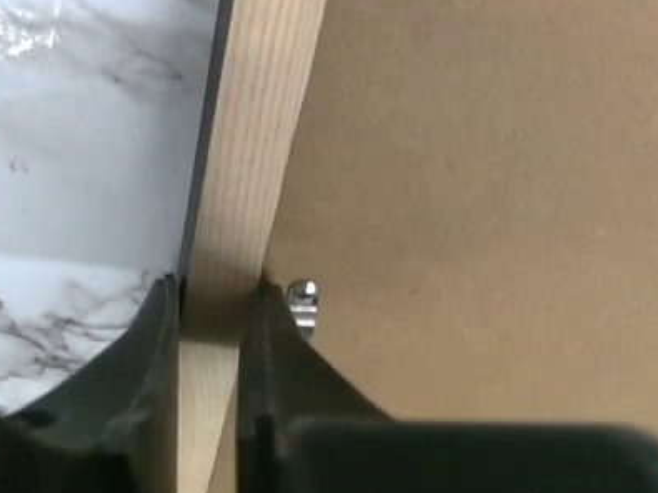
Please identify which of point x=185, y=195 and point x=7, y=15 is nearest the camera.
(A) point x=185, y=195
(B) point x=7, y=15
Answer: B
How far into the scene is point x=405, y=340, counting from the camera?
(A) 0.592 meters
(B) 0.317 meters
(C) 1.104 meters
(D) 0.170 meters
Answer: D
Quick one: depth of point x=140, y=37?
(A) 0.120 meters
(B) 0.178 meters
(C) 0.081 meters
(D) 0.055 meters
Answer: A
Can you see whether point x=618, y=80 or point x=147, y=330 is farther from the camera?
(A) point x=618, y=80
(B) point x=147, y=330
Answer: A
